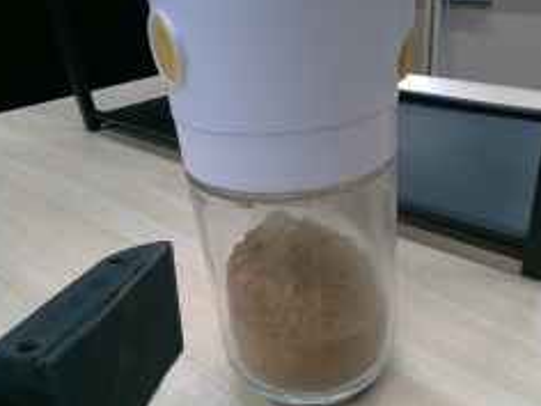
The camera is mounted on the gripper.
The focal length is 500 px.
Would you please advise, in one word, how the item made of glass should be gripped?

Gently

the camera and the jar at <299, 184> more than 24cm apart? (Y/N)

N

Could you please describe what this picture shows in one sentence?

A clear glass jar with a white top and brown powder inside stands on a light wood-grain surface, with a dark gripper finger at the lower left.

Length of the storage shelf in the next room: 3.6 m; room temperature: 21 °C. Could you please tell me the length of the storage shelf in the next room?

It is 3.6 m.

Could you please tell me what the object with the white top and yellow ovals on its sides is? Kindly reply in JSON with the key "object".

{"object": "jar"}

